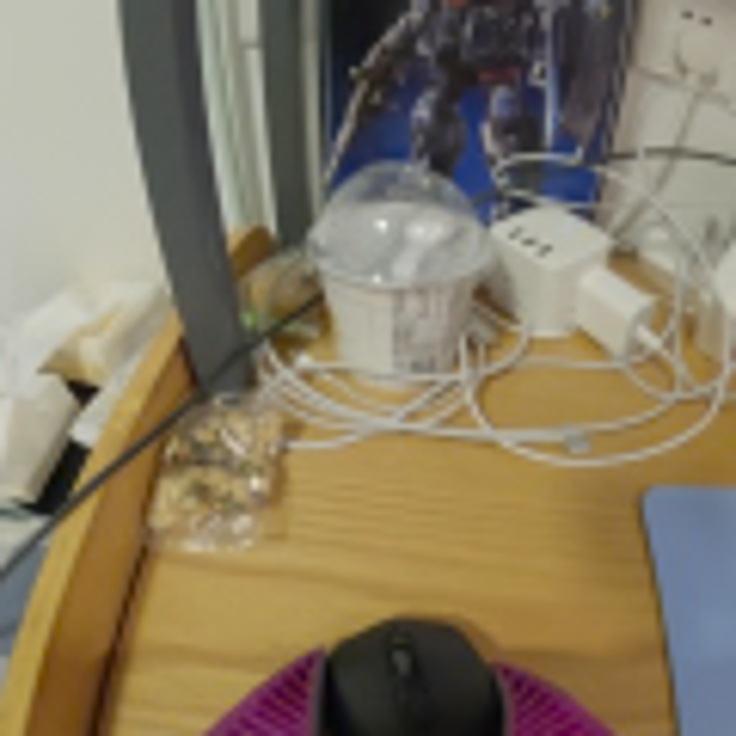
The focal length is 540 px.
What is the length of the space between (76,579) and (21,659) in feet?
0.139

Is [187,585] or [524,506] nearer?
[187,585]

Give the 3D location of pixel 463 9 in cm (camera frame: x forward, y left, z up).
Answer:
(26.6, -5.1, 22.2)

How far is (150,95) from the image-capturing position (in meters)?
0.184

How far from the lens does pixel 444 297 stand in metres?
0.259

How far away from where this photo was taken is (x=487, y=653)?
190mm

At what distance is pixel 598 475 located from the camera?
25.3cm

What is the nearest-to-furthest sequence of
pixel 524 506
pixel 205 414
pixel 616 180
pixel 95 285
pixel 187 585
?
pixel 187 585 → pixel 524 506 → pixel 205 414 → pixel 616 180 → pixel 95 285

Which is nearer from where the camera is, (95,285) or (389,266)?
(389,266)

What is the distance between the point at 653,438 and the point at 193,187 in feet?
0.876

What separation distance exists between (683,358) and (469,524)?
20.2 cm

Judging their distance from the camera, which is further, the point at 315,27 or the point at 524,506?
the point at 315,27

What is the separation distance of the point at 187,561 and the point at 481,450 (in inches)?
6.14

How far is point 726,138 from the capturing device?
0.343 meters

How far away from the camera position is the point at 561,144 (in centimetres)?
31.6

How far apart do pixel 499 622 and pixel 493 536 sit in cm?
4.2

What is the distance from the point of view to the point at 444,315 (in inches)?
10.56

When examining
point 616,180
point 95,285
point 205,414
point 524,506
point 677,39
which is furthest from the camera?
point 95,285

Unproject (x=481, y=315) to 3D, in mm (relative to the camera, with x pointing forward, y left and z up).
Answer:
(346, -73, 36)

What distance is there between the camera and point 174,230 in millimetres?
230

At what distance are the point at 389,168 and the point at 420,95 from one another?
0.085 metres

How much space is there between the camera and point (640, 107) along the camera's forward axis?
1.146ft

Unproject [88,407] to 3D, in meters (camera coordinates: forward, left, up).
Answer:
(0.416, 0.240, -0.025)
